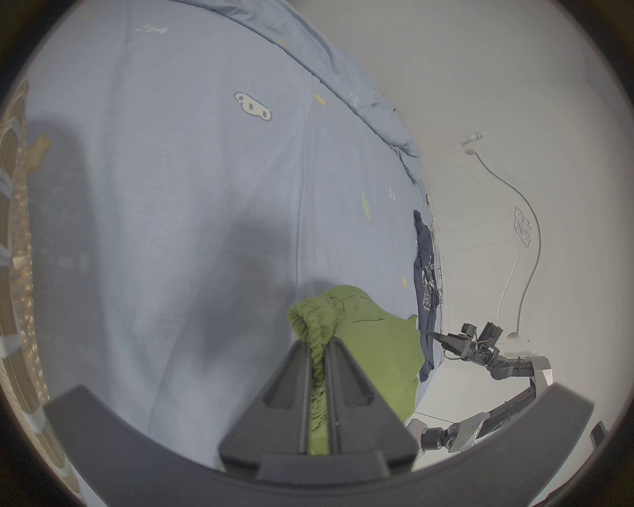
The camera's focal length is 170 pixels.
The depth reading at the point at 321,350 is 3.3 inches.
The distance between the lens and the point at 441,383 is 23.6 inches.
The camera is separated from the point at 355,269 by 9.5 inches.
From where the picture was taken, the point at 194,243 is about 4.1 inches away.
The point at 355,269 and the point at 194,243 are 7.9 inches apart.
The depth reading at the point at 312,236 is 7.5 inches.
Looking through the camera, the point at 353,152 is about 12.5 inches away.
